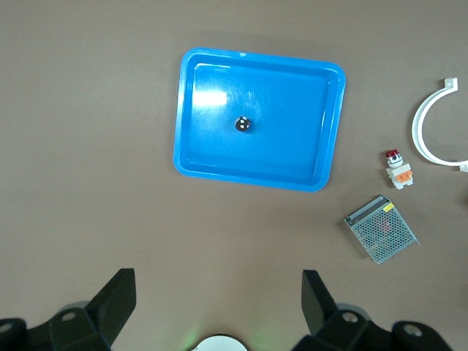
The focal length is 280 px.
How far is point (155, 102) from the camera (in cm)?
61.2
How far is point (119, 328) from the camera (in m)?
0.133
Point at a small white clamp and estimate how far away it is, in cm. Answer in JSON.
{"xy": [450, 82], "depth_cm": 55.9}
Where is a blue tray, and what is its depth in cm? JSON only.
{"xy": [289, 98], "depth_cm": 59.6}
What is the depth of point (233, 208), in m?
0.649
